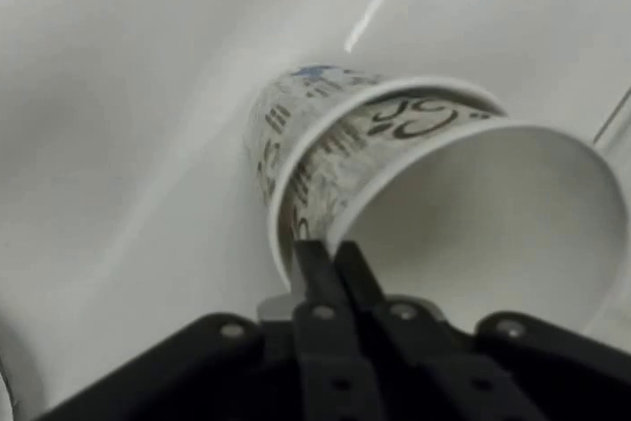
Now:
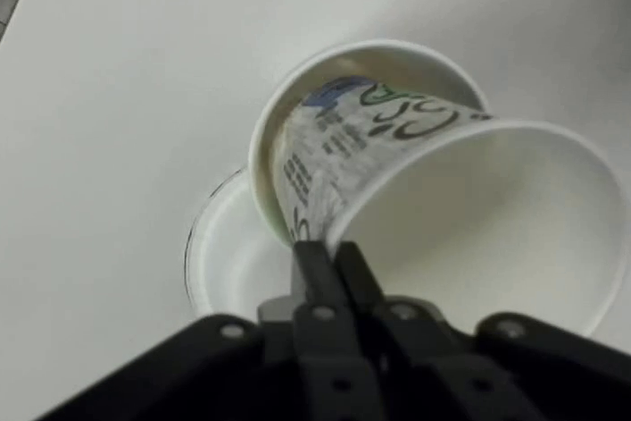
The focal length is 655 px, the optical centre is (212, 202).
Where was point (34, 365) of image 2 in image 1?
out of view
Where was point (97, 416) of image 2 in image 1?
on the gripper
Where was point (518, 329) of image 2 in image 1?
on the gripper
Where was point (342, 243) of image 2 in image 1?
on the gripper
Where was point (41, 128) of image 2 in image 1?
out of view
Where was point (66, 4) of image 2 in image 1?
out of view
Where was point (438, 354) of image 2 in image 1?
on the gripper
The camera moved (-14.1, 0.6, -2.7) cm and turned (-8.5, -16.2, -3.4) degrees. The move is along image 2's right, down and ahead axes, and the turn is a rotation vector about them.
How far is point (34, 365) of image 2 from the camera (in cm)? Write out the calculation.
In image 1: out of view, so can't triangulate
Estimated depth: about 44.1 cm
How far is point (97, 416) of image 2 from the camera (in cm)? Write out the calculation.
In image 1: it moves with the camera, so can't triangulate
Estimated depth: about 9.7 cm
